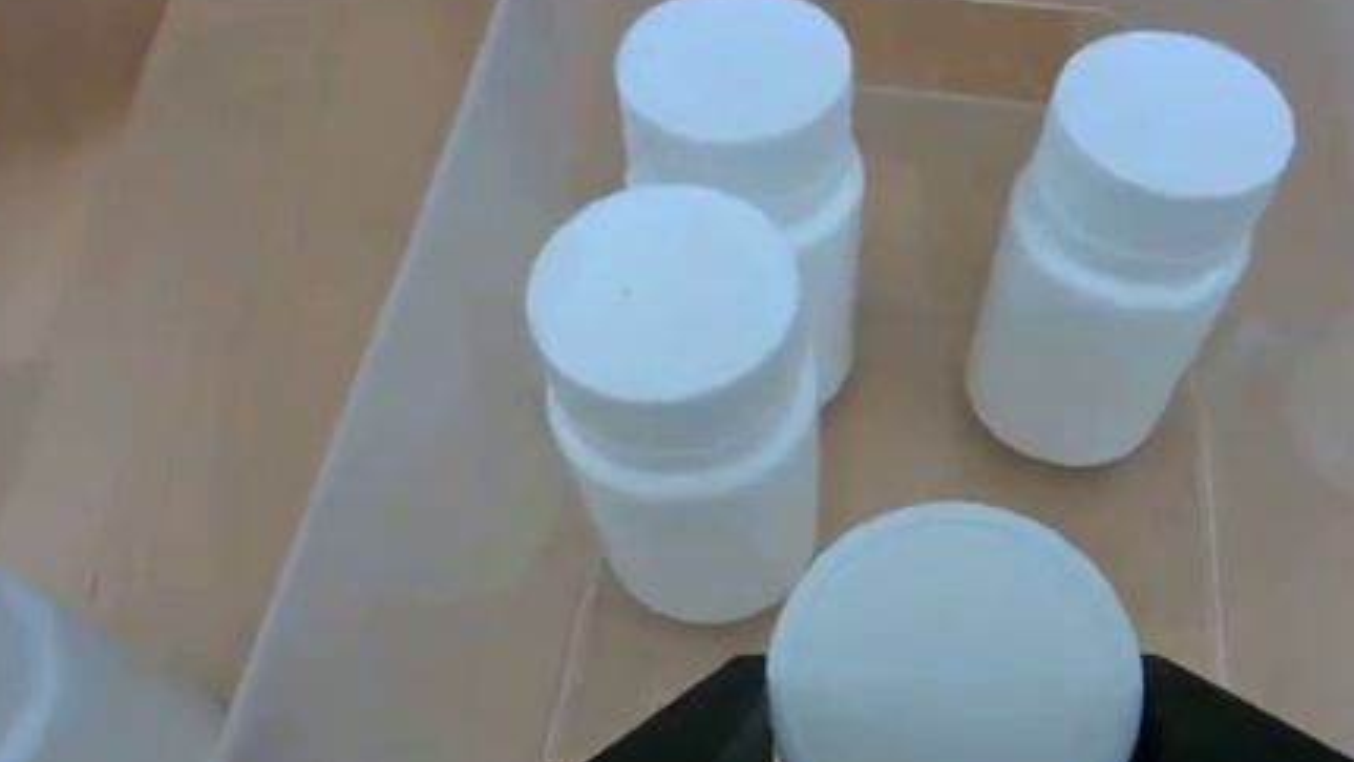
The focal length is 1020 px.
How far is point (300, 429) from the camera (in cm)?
20.6
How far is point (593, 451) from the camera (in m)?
0.140
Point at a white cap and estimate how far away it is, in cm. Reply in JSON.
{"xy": [955, 656], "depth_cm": 9.3}
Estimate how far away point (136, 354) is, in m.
0.214
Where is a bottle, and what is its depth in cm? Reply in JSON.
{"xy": [1166, 143], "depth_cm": 14.9}
